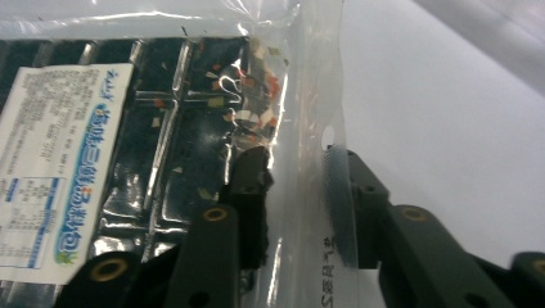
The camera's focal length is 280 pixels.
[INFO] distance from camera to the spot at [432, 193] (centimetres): 11.5
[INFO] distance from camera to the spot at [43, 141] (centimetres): 12.2
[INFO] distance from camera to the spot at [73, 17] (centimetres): 17.0
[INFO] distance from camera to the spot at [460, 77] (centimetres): 12.9
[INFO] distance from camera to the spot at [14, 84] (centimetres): 13.5
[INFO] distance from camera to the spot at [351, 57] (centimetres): 13.9
